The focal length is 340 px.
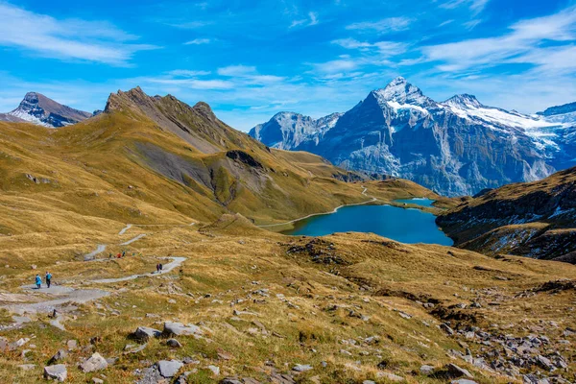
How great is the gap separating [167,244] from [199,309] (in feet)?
168

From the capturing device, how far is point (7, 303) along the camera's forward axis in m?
23.5

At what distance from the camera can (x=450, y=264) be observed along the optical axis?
6906cm

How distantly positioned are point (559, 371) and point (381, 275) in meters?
35.0

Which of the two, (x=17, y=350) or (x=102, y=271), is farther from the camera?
(x=102, y=271)

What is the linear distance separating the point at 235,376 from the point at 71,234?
2708 inches

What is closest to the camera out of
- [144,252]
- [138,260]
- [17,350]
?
[17,350]

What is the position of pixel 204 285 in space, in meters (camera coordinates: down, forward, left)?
(12.06, 43.41, 10.70)

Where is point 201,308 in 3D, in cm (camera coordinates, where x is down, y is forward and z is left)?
(1031, 2977, 768)

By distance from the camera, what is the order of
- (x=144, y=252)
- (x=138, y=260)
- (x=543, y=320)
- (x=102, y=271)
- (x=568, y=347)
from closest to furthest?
1. (x=568, y=347)
2. (x=543, y=320)
3. (x=102, y=271)
4. (x=138, y=260)
5. (x=144, y=252)

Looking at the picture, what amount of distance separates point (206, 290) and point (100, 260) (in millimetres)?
20747

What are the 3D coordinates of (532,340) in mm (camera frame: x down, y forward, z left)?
(12900, 29297, -21249)

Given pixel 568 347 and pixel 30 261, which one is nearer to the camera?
pixel 568 347

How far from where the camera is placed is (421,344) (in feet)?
93.6

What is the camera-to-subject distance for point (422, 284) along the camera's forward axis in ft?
174

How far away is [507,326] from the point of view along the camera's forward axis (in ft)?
107

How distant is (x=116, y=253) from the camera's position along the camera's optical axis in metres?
61.0

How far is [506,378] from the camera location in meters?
19.0

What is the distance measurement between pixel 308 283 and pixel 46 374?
3993 cm

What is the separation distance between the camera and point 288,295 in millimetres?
41344

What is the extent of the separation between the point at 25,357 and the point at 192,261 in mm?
40059

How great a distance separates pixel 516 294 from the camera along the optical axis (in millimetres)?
45875

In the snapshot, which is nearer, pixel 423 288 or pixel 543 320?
pixel 543 320
